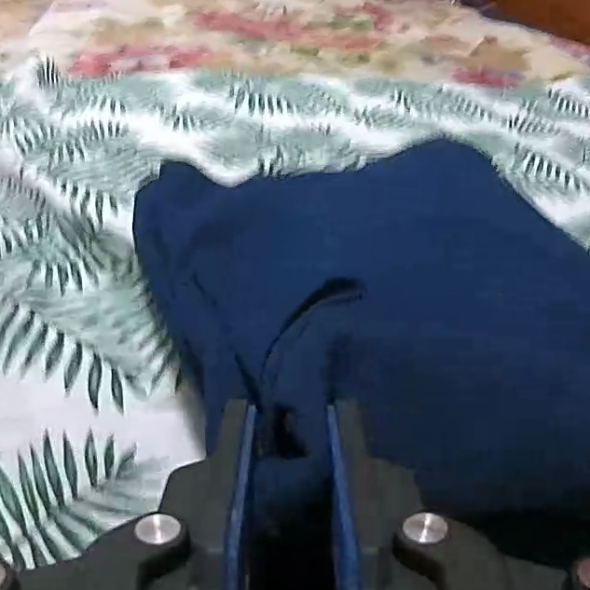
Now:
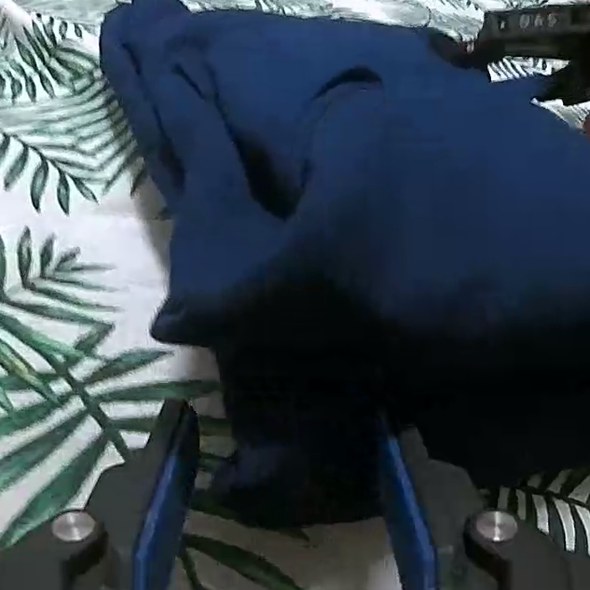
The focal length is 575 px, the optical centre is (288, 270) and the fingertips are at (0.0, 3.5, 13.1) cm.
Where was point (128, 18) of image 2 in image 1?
[156, 201]
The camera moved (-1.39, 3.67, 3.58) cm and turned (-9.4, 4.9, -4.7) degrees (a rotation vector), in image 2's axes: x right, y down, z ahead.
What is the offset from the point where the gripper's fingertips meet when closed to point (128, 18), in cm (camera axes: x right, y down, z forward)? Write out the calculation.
Match in image 1: (156, 201)
Lens distortion: too large to triangulate
Depth by eye ≈ 29.5 cm
Right of the camera ≈ -9.1 cm
Down from the camera ≈ -14.4 cm
Offset = (right, down, depth) - fingertips = (-9.1, -14.4, 29.5) - (0.0, 3.5, 13.1) = (-9.1, -17.9, 16.4) cm
Is that point where the fingertips would close? no
